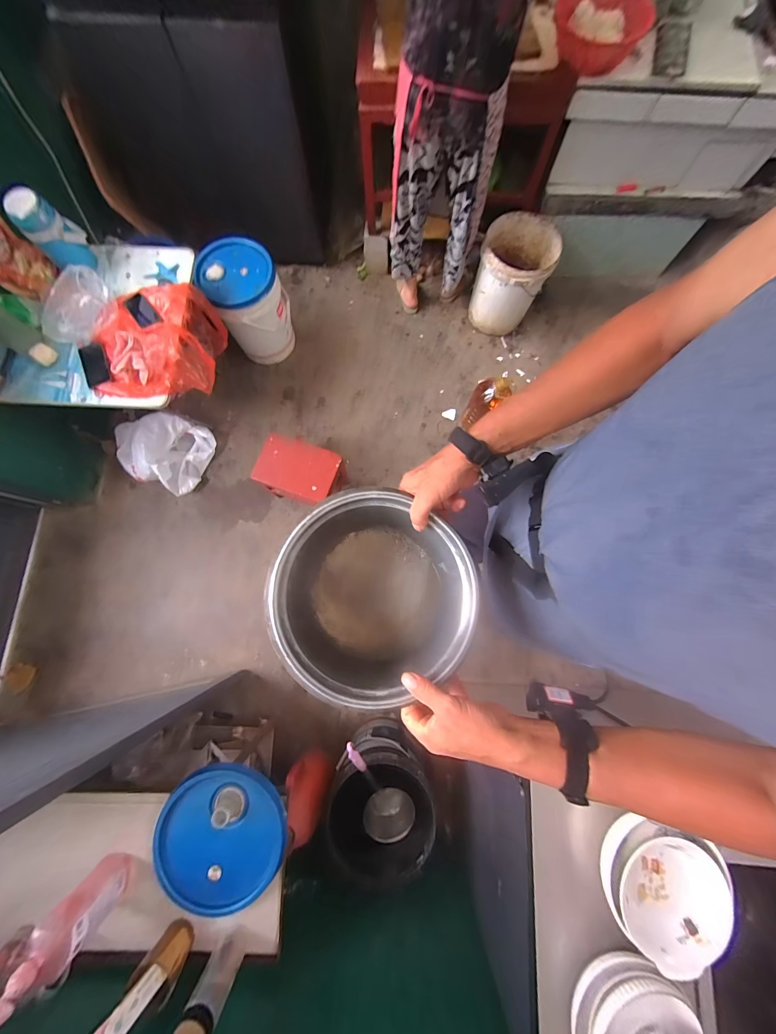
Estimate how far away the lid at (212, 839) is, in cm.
79.0
